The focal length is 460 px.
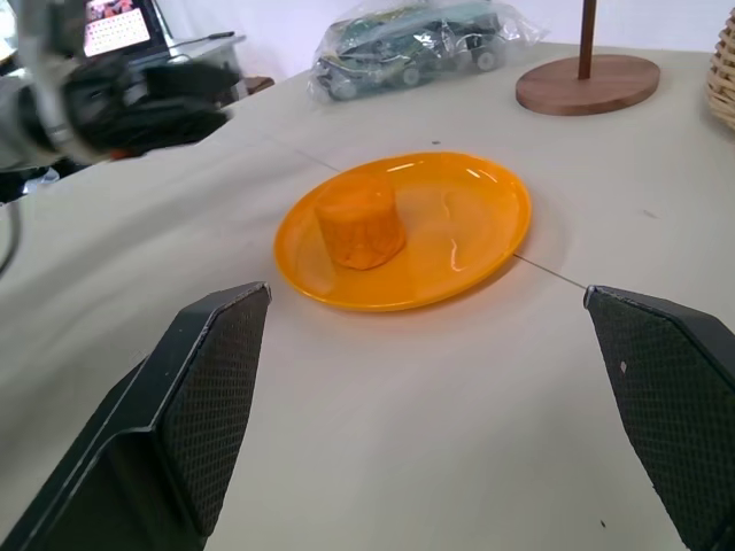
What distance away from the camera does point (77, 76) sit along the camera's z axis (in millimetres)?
285

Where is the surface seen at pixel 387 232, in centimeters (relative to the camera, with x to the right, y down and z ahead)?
(1.9, -3.1, 33.1)

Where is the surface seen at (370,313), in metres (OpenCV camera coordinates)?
(0.006, 0.026, 0.309)

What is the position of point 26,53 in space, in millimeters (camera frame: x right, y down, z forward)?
(-204, -136, 275)

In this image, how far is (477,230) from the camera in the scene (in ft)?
1.121

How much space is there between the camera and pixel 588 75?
0.512m

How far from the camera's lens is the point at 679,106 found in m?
0.430

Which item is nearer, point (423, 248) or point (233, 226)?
point (423, 248)

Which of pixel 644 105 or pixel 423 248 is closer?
pixel 423 248

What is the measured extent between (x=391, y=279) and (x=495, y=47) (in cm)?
46.7

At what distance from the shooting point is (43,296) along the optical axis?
0.428 m

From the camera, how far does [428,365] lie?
26.2 cm

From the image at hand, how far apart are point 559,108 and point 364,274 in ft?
0.987

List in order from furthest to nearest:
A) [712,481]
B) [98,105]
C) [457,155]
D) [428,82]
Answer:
[428,82], [457,155], [98,105], [712,481]

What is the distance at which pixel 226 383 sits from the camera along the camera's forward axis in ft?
0.247

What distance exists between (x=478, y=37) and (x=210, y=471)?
2.222 ft

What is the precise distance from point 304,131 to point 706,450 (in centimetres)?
59.1

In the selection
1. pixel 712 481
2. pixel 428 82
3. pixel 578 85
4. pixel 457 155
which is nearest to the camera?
pixel 712 481

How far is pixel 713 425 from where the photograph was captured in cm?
6.4

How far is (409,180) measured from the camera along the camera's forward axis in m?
0.420

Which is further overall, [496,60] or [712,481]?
[496,60]

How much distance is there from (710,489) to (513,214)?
28.8 cm

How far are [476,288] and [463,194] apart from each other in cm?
11.5
